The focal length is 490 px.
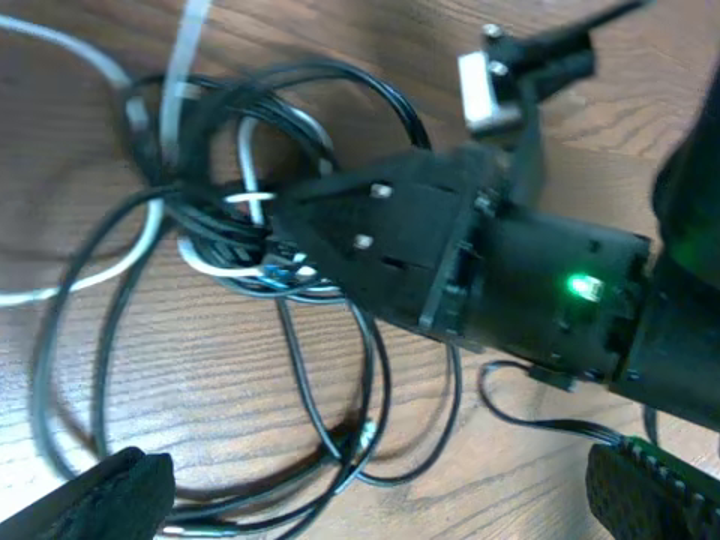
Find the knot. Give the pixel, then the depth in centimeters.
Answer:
[237,210], 21.9 centimeters

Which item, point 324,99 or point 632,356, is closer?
point 632,356

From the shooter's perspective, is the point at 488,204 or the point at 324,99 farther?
the point at 324,99

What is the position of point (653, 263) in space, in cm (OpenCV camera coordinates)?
(8.6, -0.2, 13.9)

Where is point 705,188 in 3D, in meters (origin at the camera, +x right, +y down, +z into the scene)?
(0.079, -0.019, 0.107)

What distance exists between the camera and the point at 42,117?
0.188 m

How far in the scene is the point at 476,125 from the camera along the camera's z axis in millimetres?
221

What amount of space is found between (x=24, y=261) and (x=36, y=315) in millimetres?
21

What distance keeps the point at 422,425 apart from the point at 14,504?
21.2 centimetres

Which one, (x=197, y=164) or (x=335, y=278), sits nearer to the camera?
(x=335, y=278)

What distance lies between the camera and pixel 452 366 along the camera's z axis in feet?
1.070

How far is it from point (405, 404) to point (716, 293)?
0.668ft

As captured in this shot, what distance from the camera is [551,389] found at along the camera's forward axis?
1.307 ft

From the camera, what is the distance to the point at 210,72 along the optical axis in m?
0.228

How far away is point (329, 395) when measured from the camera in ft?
0.876

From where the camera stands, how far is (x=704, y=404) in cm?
13.5

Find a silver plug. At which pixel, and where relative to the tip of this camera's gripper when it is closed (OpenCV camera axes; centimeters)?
[486,92], offset (5.2, -11.0, 11.2)

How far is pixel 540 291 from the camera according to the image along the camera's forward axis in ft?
0.491

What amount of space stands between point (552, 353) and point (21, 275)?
19.2 centimetres
